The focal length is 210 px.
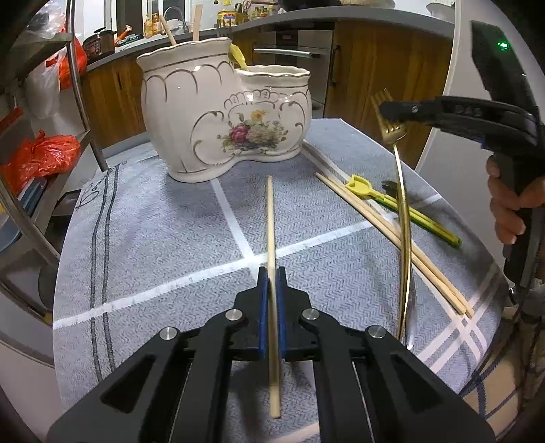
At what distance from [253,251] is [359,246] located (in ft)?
0.264

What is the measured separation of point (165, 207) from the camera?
0.173m

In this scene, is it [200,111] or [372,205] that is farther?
[372,205]

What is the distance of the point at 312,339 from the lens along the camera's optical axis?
67 millimetres

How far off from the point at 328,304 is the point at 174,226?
0.426ft

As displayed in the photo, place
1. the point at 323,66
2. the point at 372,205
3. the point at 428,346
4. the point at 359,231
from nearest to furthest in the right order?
1. the point at 428,346
2. the point at 359,231
3. the point at 372,205
4. the point at 323,66

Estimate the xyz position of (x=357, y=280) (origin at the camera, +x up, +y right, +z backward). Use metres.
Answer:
(-0.039, 0.060, -0.130)

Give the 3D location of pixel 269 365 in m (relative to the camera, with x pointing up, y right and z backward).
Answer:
(-0.077, 0.000, -0.094)

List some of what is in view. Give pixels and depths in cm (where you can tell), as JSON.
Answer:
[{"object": "yellow-green utensil", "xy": [422, 219], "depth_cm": 16.1}, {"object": "grey checked cloth", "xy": [153, 231], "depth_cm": 15.4}, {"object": "metal rack", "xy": [56, 188]}, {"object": "white floral ceramic utensil holder", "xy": [225, 119], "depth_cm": 15.5}, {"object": "single wooden chopstick", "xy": [270, 217], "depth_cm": 16.6}]

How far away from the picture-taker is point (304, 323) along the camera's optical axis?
7.3cm

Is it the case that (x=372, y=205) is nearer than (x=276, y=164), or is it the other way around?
(x=372, y=205)

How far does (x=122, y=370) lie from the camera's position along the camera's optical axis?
0.133 feet

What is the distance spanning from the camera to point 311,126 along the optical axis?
0.289 m

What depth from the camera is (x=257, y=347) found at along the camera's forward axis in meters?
0.063

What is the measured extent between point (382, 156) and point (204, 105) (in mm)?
230

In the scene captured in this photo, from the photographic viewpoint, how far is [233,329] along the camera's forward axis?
71mm

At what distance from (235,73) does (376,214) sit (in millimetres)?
178

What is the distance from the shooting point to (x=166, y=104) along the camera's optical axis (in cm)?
12.6
